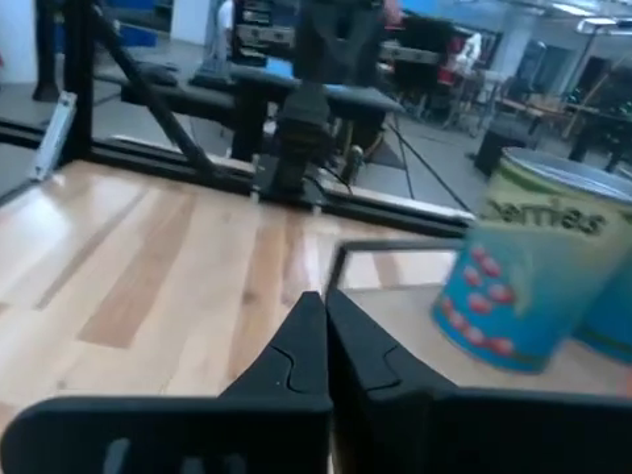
[request] Length of the pale-lidded can at [565, 212] (longest side)?
A: 0.074 meters
B: 0.112 meters
[reply] B
